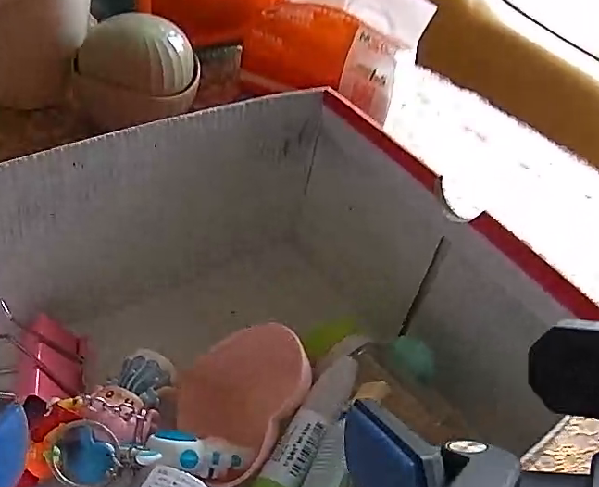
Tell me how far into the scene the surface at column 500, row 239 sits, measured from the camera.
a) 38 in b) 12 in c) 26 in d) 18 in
b)
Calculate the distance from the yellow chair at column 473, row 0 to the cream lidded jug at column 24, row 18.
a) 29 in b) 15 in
a)
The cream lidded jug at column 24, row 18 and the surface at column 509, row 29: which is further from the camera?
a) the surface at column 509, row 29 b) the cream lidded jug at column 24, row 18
a)
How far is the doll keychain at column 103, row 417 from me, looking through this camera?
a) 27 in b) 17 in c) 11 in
c)
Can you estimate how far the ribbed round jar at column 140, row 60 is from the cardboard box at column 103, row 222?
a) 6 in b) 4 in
a)
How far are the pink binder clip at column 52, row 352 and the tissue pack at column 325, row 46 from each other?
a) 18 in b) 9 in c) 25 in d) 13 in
d)
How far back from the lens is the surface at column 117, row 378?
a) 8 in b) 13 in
b)
